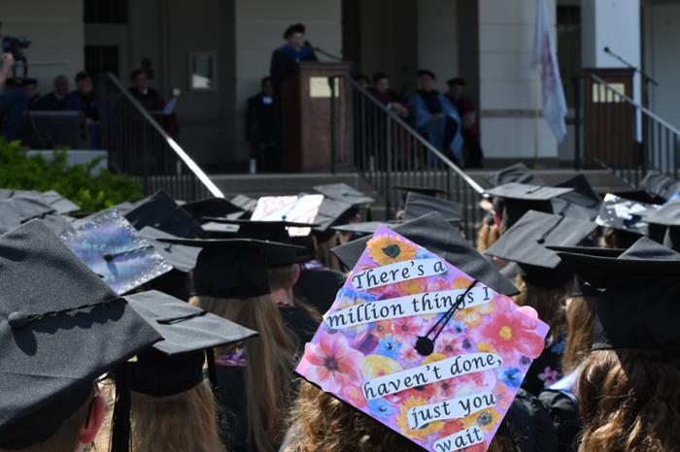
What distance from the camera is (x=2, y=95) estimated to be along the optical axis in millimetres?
12750

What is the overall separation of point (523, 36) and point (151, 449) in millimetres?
15182

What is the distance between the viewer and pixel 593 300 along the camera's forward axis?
3996mm

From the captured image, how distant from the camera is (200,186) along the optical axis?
11.6 metres

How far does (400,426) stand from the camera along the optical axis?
8.43 feet

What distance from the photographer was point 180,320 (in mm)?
3418

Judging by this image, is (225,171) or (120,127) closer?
(120,127)

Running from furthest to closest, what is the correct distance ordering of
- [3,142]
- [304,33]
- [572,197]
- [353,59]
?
[353,59] → [304,33] → [3,142] → [572,197]

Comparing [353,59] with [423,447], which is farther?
[353,59]

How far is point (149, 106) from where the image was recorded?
16.2 metres

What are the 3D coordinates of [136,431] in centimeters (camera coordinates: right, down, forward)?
(-51, 52, 295)

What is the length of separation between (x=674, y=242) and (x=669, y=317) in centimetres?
230

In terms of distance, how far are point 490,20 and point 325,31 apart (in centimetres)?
242

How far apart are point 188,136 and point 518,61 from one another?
512 cm

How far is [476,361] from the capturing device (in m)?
2.69

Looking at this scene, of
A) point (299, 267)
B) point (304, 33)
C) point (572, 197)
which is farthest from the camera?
point (304, 33)

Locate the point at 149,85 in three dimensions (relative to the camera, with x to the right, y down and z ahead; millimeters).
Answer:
(-2931, -2155, 17953)

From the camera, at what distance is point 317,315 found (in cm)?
523

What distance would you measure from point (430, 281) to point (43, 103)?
526 inches

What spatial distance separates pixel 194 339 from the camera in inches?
129

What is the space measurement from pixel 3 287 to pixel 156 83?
16202mm

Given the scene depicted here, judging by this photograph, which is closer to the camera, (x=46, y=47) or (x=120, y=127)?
(x=120, y=127)

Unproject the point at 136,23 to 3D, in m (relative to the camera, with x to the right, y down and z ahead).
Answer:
(-3.18, -3.17, 18.28)
